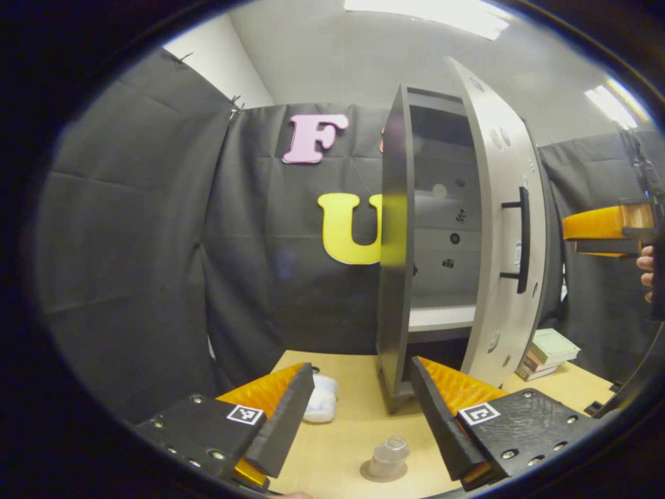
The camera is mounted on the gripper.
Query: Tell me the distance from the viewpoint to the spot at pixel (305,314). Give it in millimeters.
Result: 914 mm from the camera.
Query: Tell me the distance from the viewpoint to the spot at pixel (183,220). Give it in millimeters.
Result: 768 mm from the camera.
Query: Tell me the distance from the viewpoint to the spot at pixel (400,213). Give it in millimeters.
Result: 480 mm from the camera.
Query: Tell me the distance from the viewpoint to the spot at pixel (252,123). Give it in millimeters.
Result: 973 mm from the camera.
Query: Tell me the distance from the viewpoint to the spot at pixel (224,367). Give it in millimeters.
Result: 885 mm from the camera.
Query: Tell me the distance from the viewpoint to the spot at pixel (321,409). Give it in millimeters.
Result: 428 mm from the camera.
